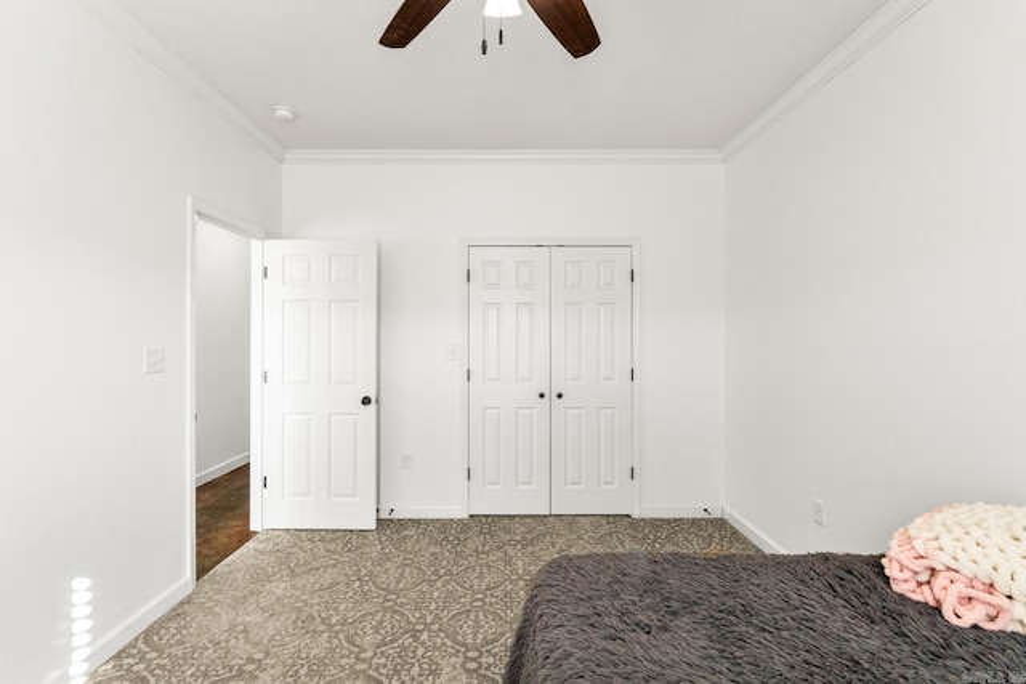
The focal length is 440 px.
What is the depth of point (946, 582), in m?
1.042
